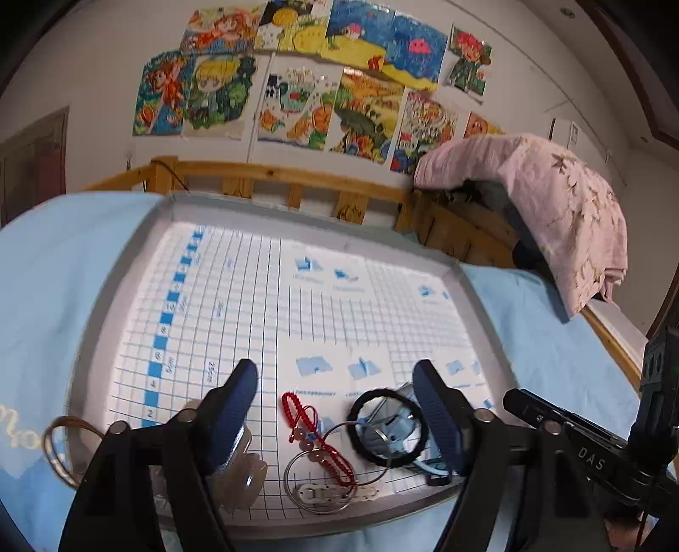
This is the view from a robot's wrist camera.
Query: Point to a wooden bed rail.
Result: (x=272, y=178)
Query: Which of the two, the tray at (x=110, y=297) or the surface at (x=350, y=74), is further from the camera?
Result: surface at (x=350, y=74)
